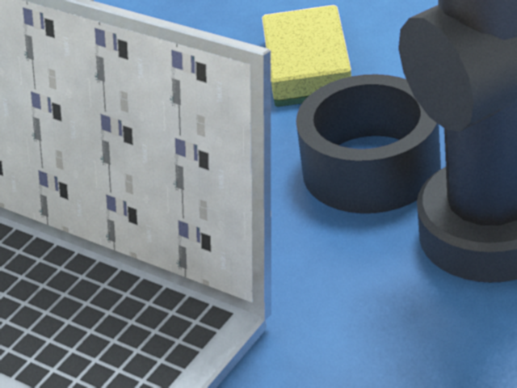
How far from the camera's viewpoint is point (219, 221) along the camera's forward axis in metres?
0.896

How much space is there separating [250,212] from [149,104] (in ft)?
0.303

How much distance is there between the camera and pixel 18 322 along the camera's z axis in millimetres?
933

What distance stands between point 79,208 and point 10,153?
0.212 feet

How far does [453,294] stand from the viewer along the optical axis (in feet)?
3.040

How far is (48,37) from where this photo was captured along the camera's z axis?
914mm

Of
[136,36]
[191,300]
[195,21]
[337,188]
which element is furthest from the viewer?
[195,21]

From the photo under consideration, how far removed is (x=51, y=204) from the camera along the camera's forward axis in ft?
3.225

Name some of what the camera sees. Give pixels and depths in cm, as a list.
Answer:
- sponge [304, 52]: 111.3 cm

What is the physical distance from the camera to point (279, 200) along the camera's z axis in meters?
1.021

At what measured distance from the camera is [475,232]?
0.918 meters

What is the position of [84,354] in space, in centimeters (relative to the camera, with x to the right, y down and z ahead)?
(-11.1, 10.2, 90.5)

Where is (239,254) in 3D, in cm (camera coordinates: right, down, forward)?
(-1.2, 3.8, 89.8)

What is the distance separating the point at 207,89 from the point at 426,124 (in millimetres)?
200

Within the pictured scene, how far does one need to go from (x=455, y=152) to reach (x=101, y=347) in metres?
0.256

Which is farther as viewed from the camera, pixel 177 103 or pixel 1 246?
pixel 1 246

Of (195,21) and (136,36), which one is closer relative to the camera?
(136,36)

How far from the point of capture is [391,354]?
89.3 centimetres
